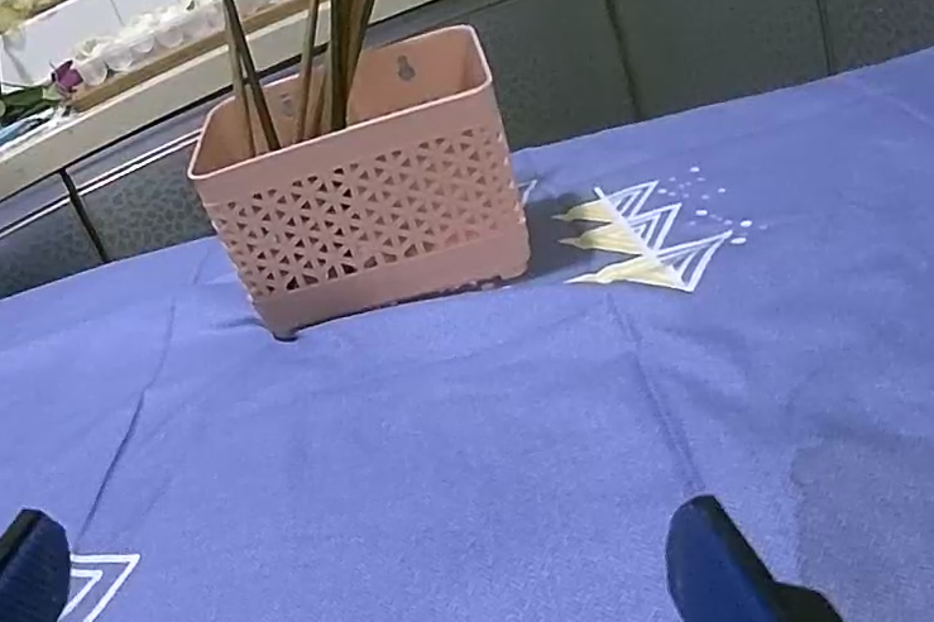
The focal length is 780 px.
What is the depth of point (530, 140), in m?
1.032
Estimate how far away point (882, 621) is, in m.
0.176
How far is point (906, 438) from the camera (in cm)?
22.4
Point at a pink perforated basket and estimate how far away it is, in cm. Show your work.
Location: (398, 206)
Opposite edges: (211, 221), (507, 144)
Apparent span = sqrt((507 - 211)^2 + (221 - 144)^2) = 306 px
True span: about 15.8 cm
Depth = focal length * true span / apparent span = 780 * 15.8 / 306 = 40.3 cm
